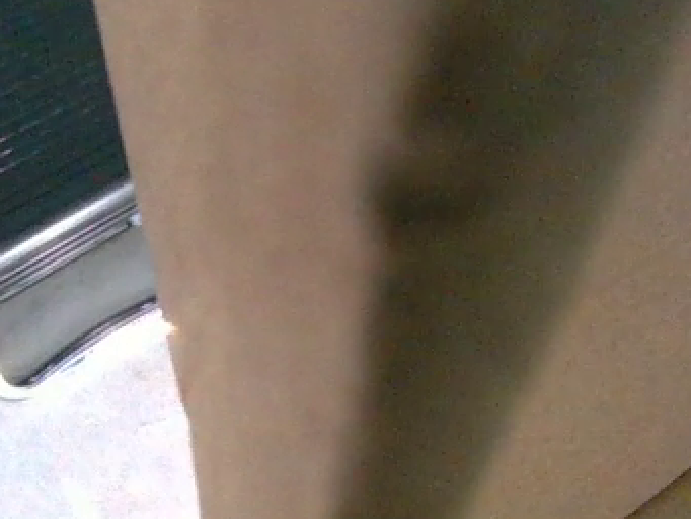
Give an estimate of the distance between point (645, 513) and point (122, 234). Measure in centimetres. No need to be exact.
25
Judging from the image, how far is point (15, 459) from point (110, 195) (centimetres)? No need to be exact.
11
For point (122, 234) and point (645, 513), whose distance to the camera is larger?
point (122, 234)
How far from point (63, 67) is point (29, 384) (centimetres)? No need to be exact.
12
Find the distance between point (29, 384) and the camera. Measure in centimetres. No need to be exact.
30
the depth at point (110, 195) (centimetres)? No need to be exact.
28
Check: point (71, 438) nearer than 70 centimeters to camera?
Yes
